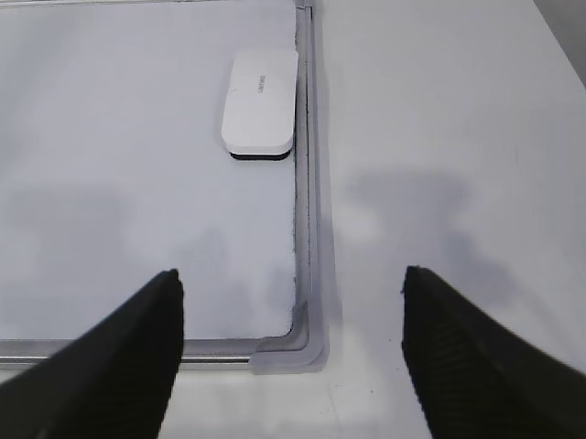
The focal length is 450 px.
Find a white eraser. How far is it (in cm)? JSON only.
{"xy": [259, 110], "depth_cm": 38.3}
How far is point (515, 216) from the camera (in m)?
0.361
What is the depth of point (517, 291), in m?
0.323
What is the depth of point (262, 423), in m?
0.277
